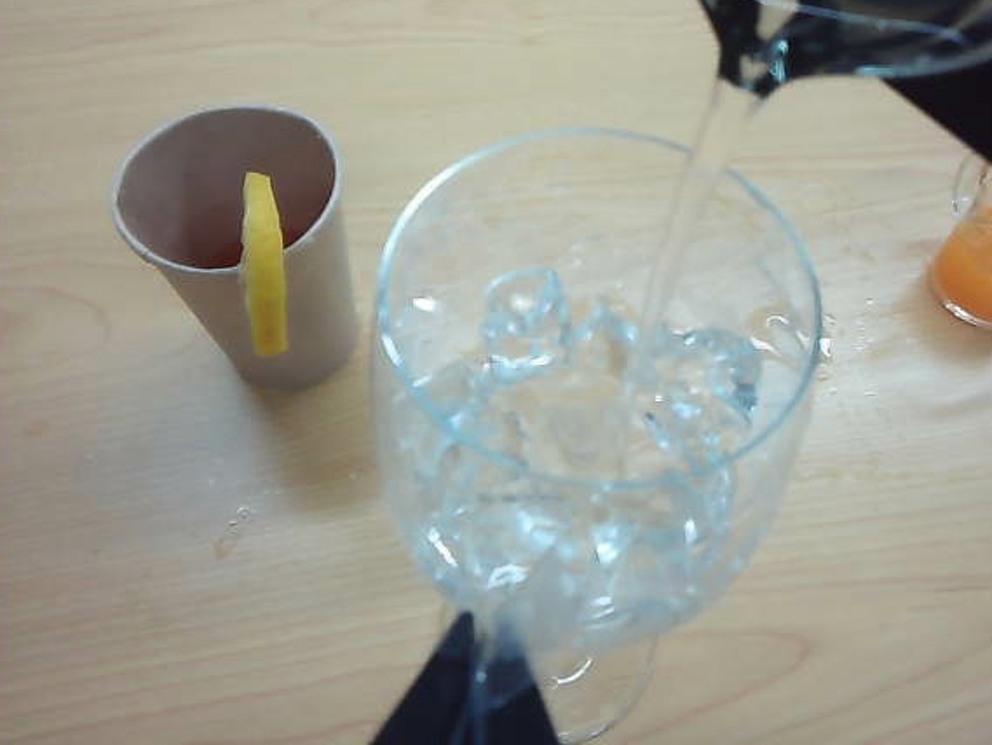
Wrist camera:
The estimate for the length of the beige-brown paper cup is 0.10 metres.
